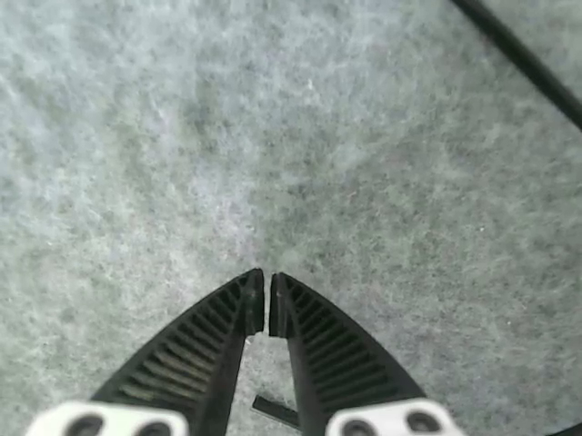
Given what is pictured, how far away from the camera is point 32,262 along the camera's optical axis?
13.1cm

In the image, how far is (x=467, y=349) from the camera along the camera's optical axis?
0.137 meters

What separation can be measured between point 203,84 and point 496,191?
3.56 inches

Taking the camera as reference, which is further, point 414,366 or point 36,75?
point 414,366

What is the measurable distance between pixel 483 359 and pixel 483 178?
62mm

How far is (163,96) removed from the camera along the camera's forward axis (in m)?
0.116

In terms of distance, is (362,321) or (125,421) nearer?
(125,421)

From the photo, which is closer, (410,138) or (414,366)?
(410,138)

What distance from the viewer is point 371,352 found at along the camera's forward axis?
93mm

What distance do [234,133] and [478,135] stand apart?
0.070 meters

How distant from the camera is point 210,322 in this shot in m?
0.102

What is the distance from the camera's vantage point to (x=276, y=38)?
11.1 cm

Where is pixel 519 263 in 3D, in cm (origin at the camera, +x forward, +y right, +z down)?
(12.9, 7.2, 1.6)

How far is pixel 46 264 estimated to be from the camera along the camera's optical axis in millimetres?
131

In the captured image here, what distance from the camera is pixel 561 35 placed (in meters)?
0.108

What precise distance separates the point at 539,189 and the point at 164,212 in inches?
4.41

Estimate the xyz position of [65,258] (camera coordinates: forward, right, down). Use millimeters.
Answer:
(130, -69, 14)
